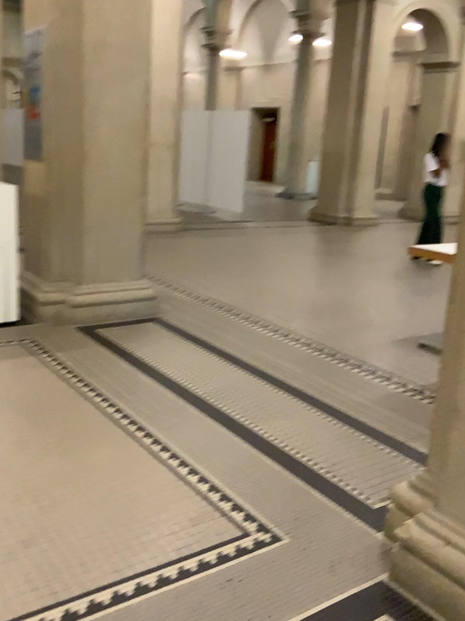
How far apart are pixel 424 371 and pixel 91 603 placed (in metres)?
2.87

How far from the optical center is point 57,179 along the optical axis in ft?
16.2

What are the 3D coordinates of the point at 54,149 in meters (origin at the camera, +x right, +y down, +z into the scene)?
(-1.34, -1.21, 4.92)

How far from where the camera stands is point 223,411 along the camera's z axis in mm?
3517

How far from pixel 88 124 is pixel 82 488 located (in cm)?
286

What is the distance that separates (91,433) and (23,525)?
776 mm

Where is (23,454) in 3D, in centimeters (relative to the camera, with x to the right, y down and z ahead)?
(-92, 63, 293)

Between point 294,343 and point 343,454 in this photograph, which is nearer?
point 343,454

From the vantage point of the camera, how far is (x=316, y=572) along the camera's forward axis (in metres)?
2.26

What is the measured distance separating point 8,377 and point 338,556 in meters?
2.26

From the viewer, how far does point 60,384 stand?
3752mm

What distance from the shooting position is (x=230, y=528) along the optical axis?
2486mm

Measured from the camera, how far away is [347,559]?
2340 millimetres

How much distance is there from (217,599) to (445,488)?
809 millimetres

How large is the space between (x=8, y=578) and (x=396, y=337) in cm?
339

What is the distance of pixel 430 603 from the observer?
2.10 metres

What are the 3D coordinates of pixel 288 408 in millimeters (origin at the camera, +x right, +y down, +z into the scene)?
(307, 534, 3625)

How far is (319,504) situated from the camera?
2691 millimetres

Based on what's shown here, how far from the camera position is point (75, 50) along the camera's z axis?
4.60 metres
